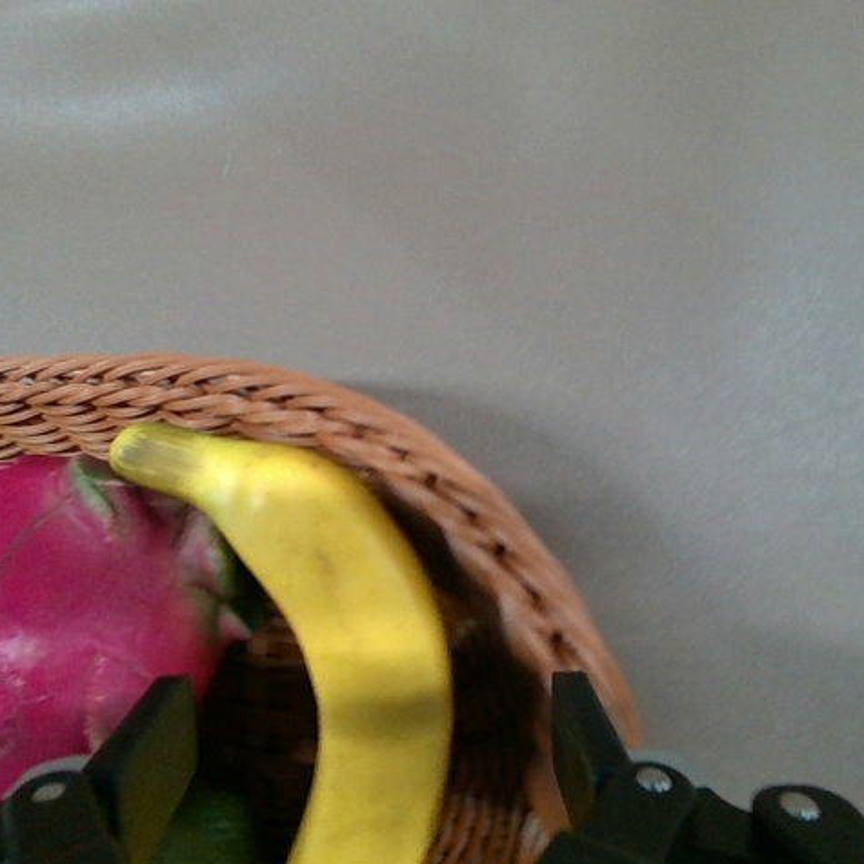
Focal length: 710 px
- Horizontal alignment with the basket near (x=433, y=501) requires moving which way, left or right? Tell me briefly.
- right
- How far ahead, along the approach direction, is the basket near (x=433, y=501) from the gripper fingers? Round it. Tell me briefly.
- Around 2 cm to go.
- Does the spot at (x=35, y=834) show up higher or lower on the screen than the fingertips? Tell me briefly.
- The spot at (x=35, y=834) is lower in the picture.
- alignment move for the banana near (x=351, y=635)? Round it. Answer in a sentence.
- Move 1 cm to the left and 1 cm up.
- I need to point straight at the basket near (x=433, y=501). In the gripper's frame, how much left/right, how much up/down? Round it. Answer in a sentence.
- In the gripper frame, pointing the fingers straight at the basket near (x=433, y=501) calls for a shift of 1 cm to the right and 4 cm up.
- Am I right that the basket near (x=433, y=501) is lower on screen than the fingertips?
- No.
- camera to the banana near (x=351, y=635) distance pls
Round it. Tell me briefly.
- Looks like 18 cm.
